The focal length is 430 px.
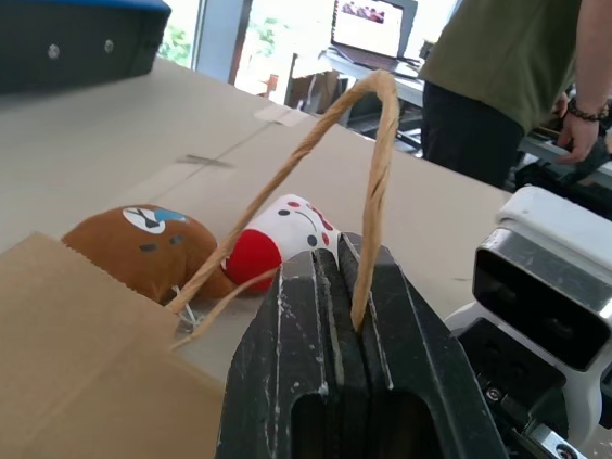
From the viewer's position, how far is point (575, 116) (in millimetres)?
940

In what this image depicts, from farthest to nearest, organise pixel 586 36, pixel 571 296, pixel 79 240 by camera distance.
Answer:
pixel 586 36 > pixel 79 240 > pixel 571 296

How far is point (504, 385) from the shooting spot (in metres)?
0.154

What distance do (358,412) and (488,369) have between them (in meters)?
0.119

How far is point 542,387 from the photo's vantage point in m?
0.151

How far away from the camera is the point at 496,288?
0.149 metres

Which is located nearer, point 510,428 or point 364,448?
point 364,448

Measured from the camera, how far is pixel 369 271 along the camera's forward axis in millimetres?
71

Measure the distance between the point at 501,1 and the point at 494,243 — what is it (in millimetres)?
981

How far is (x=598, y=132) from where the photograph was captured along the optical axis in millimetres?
1045

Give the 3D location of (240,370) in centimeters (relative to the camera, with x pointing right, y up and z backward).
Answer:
(-1.0, -2.1, -6.2)

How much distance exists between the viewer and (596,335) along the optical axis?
127 mm

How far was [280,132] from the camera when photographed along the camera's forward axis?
1.973ft

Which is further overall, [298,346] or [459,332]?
[459,332]

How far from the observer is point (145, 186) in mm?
389

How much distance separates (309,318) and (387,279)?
0.052 ft

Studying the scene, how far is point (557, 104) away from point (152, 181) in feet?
3.434

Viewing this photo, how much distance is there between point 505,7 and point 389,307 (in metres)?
1.058

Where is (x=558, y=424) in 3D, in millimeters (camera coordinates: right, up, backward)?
(92, -71, -157)

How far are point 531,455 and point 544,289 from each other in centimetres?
5.8

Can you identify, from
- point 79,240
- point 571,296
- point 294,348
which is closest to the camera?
point 294,348

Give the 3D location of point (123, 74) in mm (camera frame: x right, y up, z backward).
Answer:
(-249, 213, -573)

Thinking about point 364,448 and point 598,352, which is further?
point 598,352
